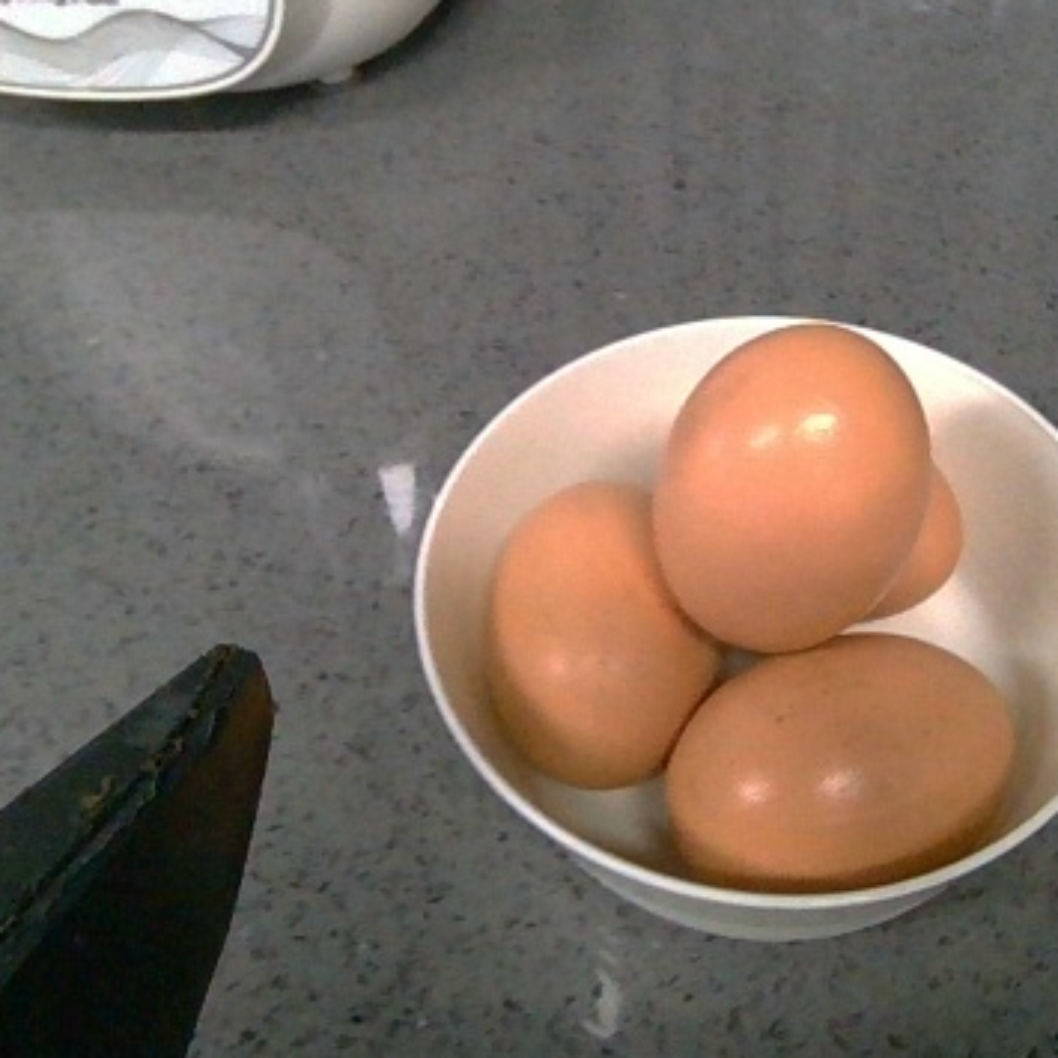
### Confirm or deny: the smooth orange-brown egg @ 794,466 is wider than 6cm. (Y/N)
N

